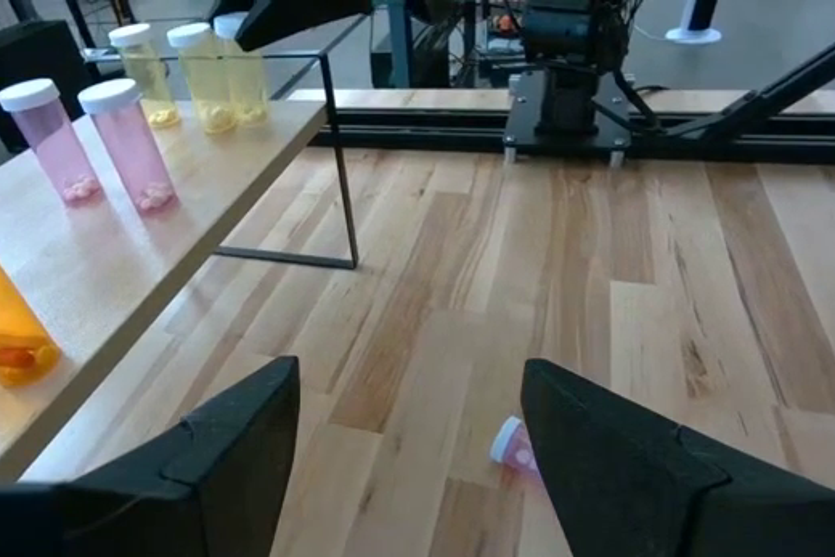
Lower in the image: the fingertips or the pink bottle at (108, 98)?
The fingertips.
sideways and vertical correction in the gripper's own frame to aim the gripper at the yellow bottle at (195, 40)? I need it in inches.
Left by 4.6 inches, up by 3.6 inches.
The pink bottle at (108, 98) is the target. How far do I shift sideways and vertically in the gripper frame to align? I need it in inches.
Left by 5.1 inches, up by 2.3 inches.
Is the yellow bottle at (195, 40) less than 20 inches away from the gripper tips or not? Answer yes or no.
Yes.
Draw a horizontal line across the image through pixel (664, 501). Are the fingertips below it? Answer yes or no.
No.
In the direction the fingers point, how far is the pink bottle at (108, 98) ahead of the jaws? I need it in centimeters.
15.2 centimeters.
